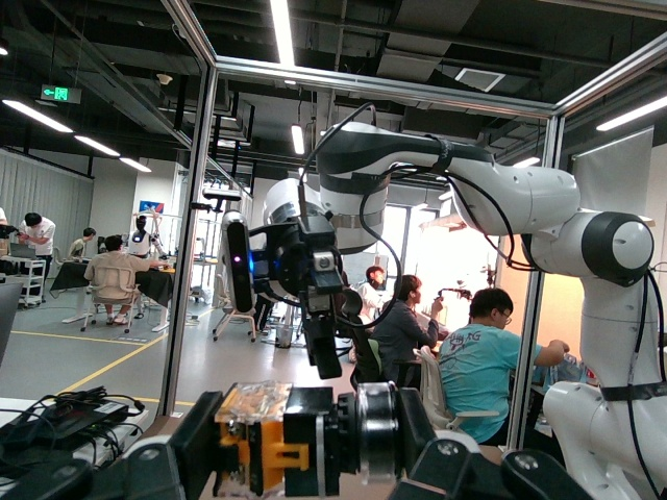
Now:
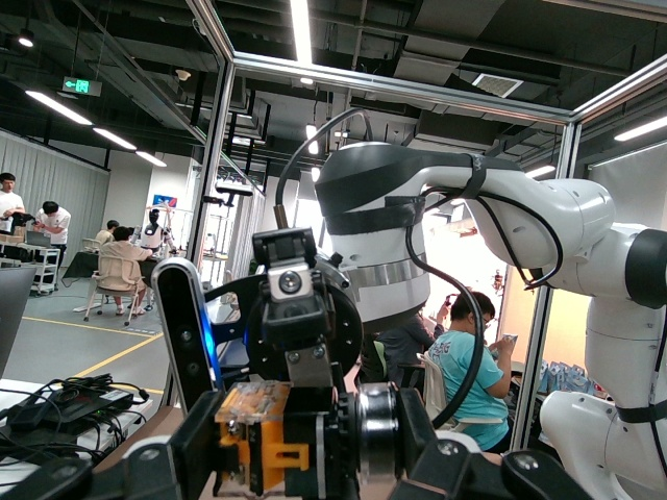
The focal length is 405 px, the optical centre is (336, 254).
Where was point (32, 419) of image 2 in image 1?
[26, 437]
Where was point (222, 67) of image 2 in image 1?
[204, 71]
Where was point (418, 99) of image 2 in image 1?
[401, 97]
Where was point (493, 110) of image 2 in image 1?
[476, 106]
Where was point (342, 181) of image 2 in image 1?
moved
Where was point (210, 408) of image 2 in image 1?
on the gripper
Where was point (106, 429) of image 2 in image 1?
[102, 443]
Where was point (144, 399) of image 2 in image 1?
[140, 410]
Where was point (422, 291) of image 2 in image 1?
moved
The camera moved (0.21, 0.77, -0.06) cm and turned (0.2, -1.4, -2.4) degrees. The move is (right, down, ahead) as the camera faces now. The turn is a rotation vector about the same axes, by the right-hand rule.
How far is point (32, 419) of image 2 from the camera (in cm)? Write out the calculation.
Same point in image 1: (26, 437)
Lens distortion: small
Corrected for the turn = (26, 437) rotated by (-0.2, 1.4, 2.4) degrees = (34, 423)
Parallax in y = 423 − 419 = 4 px, too small to triangulate
Estimated depth ≈ 96.6 cm
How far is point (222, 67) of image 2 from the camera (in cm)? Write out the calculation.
Same point in image 1: (204, 71)
Lens distortion: small
Corrected for the turn = (204, 71) rotated by (-0.2, 1.4, 2.4) degrees = (223, 69)
Parallax in y = 69 − 67 = 2 px, too small to triangulate
Estimated depth ≈ 125.4 cm
